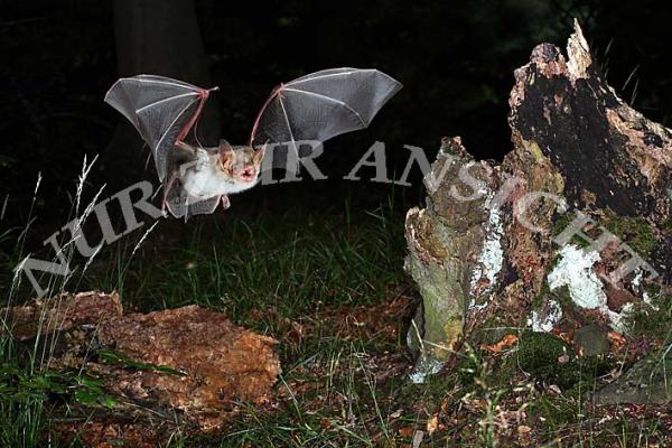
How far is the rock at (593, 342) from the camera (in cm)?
333.0
